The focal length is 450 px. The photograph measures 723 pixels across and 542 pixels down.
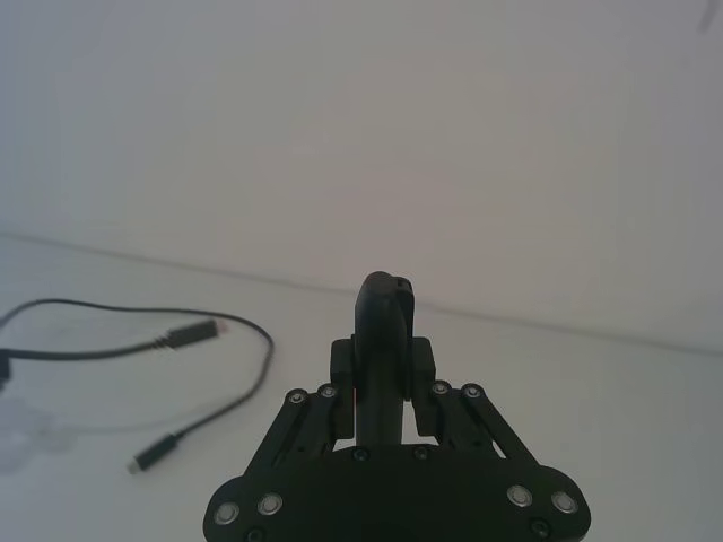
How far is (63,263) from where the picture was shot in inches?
24.80

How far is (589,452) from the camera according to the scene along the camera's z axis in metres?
0.346

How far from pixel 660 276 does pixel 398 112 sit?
33.2 cm

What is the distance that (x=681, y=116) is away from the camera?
41.2 cm

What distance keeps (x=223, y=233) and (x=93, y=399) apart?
0.295 m

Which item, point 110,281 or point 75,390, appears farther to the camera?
point 110,281

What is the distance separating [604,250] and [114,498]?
49.5 centimetres

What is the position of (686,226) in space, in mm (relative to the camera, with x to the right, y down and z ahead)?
(326, -45, 444)

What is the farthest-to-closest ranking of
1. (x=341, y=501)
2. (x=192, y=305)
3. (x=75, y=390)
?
1. (x=192, y=305)
2. (x=75, y=390)
3. (x=341, y=501)

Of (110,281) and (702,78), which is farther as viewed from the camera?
(110,281)

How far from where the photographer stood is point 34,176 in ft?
2.172

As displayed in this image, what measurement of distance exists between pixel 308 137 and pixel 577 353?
15.08 inches

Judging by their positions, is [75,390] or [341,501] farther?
[75,390]

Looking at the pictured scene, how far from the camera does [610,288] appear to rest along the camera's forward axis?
0.491 metres

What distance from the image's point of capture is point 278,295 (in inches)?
21.96

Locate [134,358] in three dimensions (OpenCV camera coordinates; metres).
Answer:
(-0.228, 0.087, 0.440)

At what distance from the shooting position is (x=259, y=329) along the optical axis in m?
0.478

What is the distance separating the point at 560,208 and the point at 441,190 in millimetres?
130

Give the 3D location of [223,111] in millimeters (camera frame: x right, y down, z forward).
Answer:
(-174, -199, 548)

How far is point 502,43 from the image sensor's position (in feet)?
1.418

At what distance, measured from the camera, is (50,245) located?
66.6cm

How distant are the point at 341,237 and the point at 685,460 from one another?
408 millimetres

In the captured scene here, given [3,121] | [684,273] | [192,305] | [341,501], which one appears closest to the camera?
[341,501]
